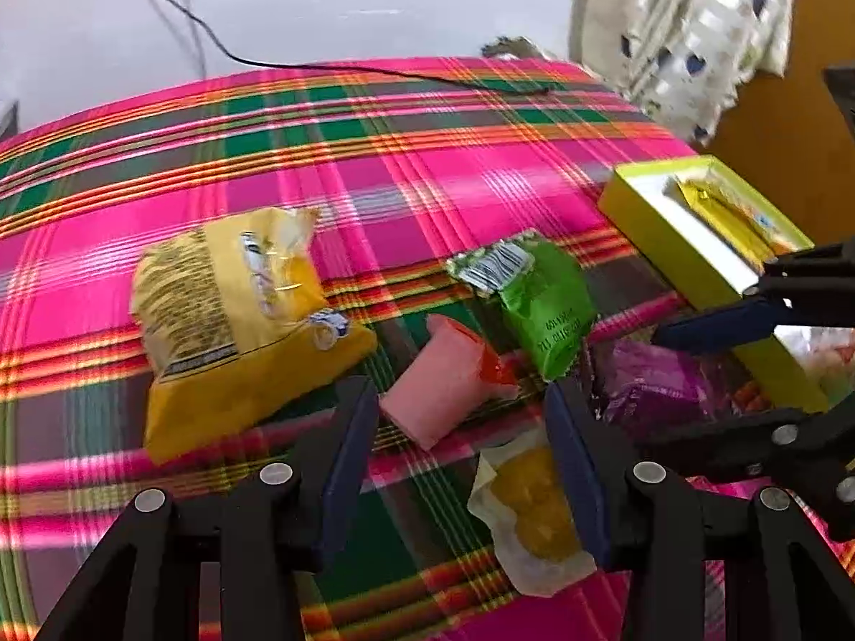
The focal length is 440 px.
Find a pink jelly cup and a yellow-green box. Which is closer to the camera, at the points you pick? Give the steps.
Pink jelly cup: at (447, 390), depth: about 15.7 cm
Yellow-green box: at (668, 232), depth: about 25.1 cm
Comparison: 15.7 < 25.1
Closer to the camera: pink jelly cup
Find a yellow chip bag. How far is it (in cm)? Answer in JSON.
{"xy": [231, 325], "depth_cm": 14.0}
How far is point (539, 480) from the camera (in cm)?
15.2
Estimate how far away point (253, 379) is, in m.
0.14
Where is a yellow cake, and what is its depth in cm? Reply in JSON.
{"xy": [536, 512], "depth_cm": 14.5}
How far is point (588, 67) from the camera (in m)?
0.77
